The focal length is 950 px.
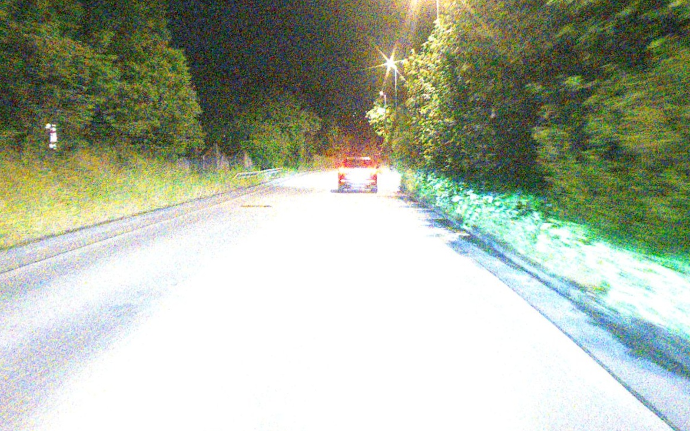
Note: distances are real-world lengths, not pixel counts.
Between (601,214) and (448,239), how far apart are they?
9.66m

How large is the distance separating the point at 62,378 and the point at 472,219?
12.9 m

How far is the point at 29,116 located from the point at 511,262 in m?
11.8

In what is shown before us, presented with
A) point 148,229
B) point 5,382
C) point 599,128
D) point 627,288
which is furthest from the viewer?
point 148,229

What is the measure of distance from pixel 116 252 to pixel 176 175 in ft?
59.1

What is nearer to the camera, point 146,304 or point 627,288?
point 627,288

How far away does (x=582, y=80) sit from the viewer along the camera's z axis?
423 inches

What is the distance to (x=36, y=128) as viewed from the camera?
2115 centimetres

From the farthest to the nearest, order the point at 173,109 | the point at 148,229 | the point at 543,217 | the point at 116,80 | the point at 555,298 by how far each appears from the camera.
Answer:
the point at 173,109 → the point at 116,80 → the point at 148,229 → the point at 543,217 → the point at 555,298

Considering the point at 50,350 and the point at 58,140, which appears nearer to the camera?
the point at 50,350

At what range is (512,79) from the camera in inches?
620

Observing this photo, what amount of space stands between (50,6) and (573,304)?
15562mm

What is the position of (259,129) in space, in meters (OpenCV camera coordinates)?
(-6.94, -6.61, 77.07)

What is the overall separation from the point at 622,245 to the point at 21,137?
1489cm

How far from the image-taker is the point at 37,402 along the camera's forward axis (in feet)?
20.7

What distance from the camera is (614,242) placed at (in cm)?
824

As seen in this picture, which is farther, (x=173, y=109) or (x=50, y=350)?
(x=173, y=109)

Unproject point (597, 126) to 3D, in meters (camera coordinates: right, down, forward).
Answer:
(2.81, -0.94, 10.44)

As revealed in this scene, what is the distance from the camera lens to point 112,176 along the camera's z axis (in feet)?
90.2

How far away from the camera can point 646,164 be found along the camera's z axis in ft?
22.8

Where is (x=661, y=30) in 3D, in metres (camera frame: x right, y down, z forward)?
(3.43, -1.91, 10.09)

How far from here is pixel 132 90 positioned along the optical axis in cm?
2759

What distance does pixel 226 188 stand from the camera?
39.2 metres
